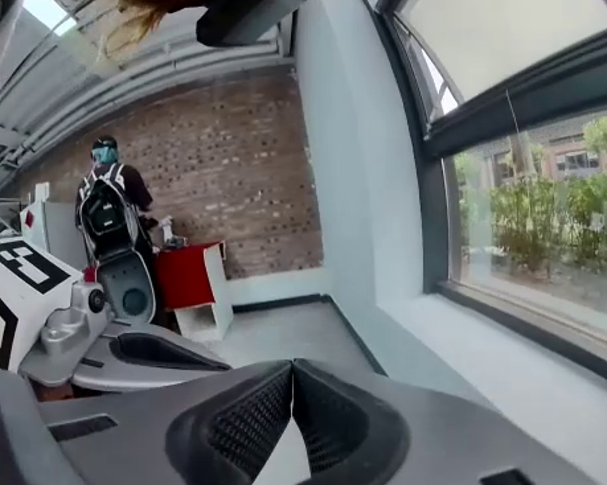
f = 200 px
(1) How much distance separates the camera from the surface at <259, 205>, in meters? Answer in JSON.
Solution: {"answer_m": 1.80}
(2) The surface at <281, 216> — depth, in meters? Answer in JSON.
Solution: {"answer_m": 1.83}
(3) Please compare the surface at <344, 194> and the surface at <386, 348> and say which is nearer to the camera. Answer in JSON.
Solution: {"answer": "surface at <386, 348>"}
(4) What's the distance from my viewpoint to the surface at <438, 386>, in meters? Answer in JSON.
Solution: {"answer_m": 0.40}
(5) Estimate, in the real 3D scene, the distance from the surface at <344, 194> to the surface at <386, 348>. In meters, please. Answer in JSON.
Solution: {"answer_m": 0.78}
